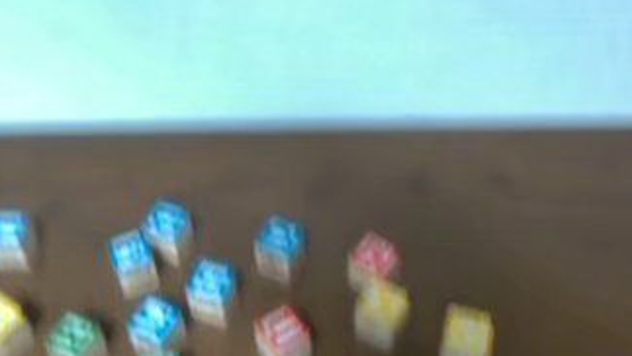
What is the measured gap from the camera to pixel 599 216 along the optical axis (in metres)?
0.573

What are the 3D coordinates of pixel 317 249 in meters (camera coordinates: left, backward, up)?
(-0.001, -0.539, -0.061)

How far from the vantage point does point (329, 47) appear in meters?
0.583

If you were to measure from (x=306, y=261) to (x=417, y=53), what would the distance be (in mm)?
217

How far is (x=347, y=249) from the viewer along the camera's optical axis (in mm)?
540

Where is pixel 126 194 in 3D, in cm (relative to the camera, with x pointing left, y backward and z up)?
(17.6, -57.8, -1.6)

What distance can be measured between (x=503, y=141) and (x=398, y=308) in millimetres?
248

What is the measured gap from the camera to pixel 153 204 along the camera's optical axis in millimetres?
571

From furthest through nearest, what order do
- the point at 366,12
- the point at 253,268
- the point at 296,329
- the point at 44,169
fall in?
the point at 44,169
the point at 366,12
the point at 253,268
the point at 296,329

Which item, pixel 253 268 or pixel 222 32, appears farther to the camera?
pixel 222 32

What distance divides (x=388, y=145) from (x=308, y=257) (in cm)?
15.7

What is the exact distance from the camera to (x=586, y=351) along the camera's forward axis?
47.9 cm

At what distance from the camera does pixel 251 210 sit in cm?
56.8

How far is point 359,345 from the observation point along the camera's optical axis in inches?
18.79

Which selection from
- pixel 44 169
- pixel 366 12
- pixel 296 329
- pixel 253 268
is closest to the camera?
pixel 296 329

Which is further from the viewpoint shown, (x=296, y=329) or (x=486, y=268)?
(x=486, y=268)

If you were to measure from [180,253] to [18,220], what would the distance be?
13.9 cm

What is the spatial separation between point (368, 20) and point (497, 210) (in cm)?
20.2

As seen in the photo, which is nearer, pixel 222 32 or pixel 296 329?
pixel 296 329

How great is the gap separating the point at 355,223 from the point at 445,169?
111mm

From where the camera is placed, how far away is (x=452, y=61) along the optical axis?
59.8cm

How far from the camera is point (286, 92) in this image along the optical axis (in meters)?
0.619

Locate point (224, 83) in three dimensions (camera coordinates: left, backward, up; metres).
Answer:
(0.089, -0.609, 0.090)
